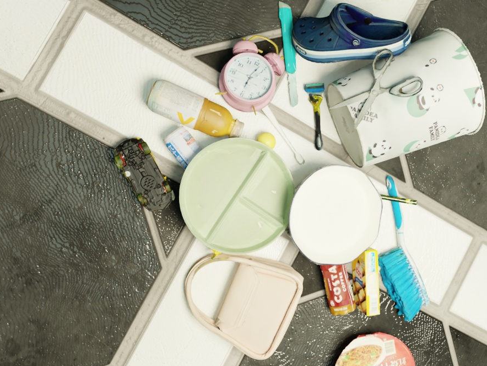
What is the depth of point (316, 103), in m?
1.079
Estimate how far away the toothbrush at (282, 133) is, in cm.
107.6
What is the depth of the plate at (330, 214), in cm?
102.7
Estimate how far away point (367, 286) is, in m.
1.084
